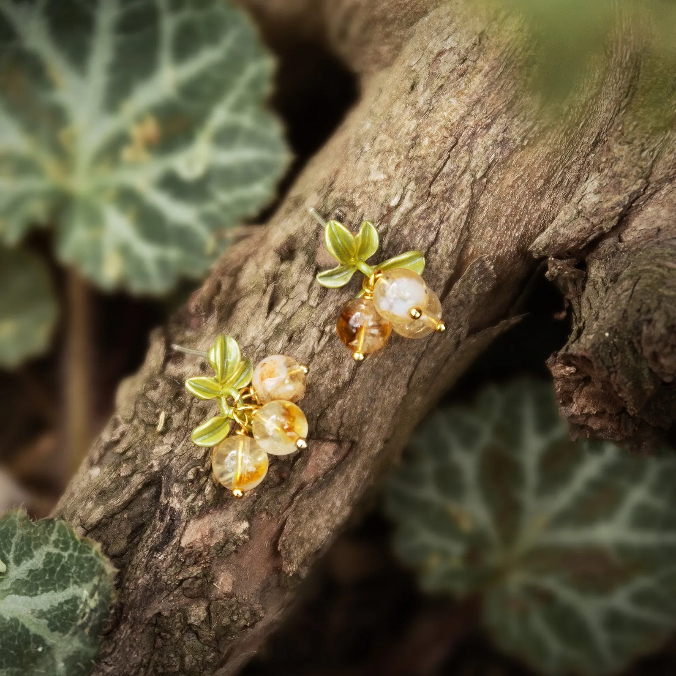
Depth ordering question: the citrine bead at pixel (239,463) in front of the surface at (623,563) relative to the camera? Yes.
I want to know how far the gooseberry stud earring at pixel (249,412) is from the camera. Its depth is about 14.9 centimetres.
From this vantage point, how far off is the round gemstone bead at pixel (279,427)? The round gemstone bead at pixel (279,427) sits about 14.2 centimetres away.
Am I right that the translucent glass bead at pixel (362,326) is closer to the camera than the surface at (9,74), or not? Yes.
